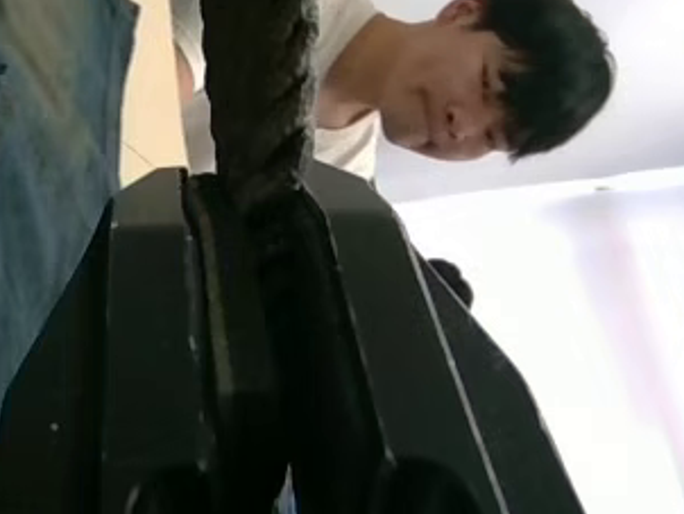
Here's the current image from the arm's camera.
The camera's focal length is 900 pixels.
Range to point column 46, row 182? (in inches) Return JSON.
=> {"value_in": 14.4}
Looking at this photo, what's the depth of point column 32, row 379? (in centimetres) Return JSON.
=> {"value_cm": 6.4}
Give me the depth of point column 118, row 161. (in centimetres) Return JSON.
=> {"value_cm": 48.6}
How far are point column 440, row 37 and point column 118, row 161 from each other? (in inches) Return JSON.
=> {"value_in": 22.4}
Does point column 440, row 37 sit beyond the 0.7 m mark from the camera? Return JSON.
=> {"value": true}
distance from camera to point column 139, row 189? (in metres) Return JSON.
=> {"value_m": 0.082}
